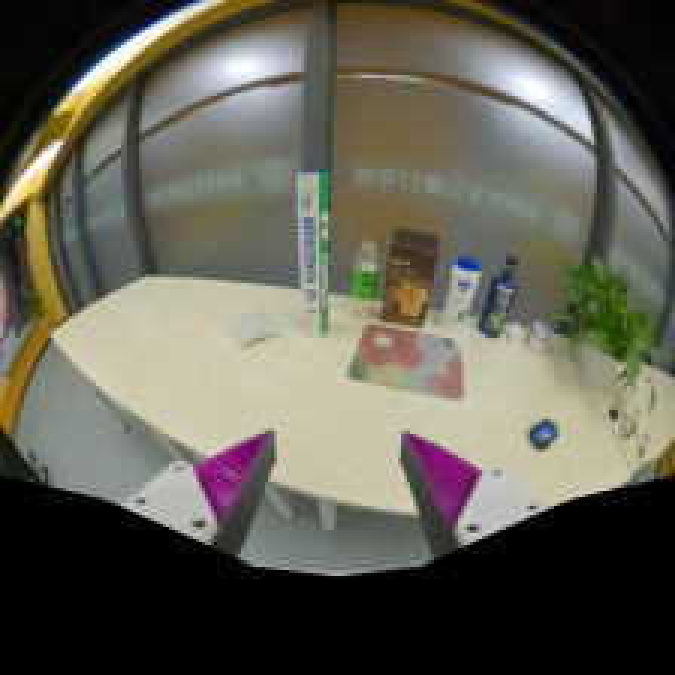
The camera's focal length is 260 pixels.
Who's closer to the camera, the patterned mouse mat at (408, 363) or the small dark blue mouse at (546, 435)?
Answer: The small dark blue mouse, by the look of it.
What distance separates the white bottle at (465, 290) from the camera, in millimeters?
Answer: 606 millimeters from the camera.
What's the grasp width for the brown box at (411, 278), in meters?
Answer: 0.119 meters, roughly.
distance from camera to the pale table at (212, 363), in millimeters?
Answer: 570 millimeters or so.
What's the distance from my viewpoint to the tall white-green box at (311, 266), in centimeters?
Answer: The tall white-green box at (311, 266) sits about 54.5 centimeters away.
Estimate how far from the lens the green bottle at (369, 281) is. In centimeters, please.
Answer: Maybe 64.6 centimeters.
